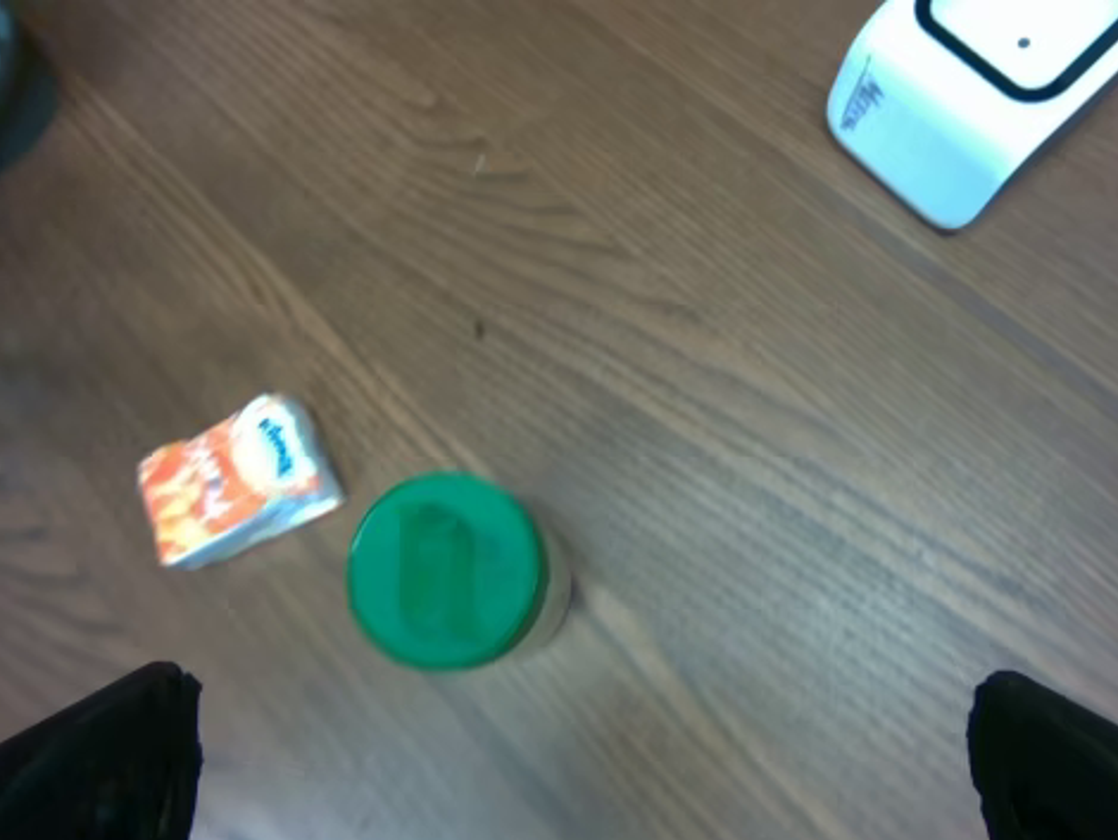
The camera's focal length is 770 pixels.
Question: Jaw opening for the small orange tissue pack?
Answer: 5.2 cm

Question: Tell me if the green lid would slide into a 10 cm opening without touching the sides. Yes or no?
Answer: yes

Question: distance from camera to the green lid?
Answer: 25.4 cm

Question: I need the length of the small orange tissue pack.
Answer: 7.8 cm

